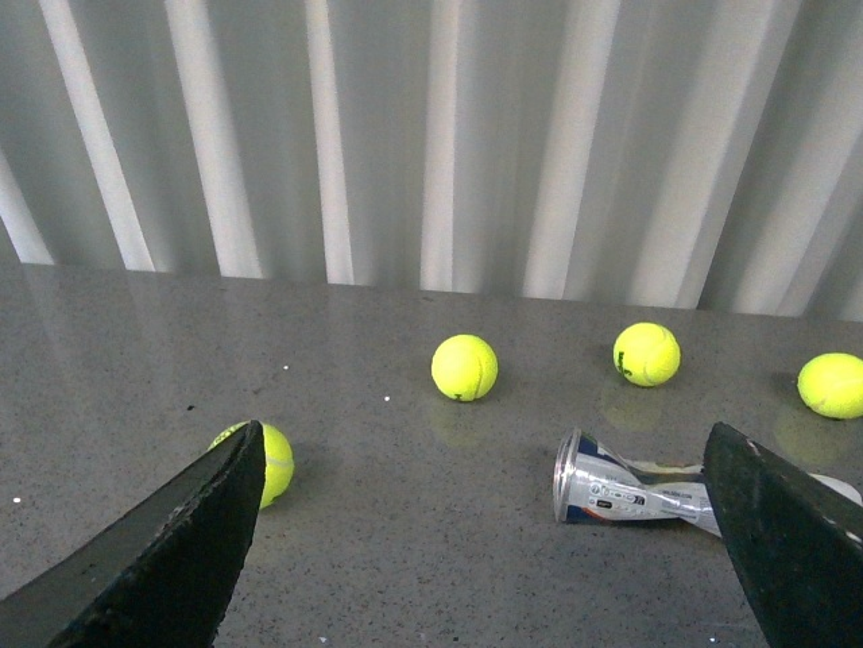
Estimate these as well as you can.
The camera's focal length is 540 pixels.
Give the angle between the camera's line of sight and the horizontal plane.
30 degrees
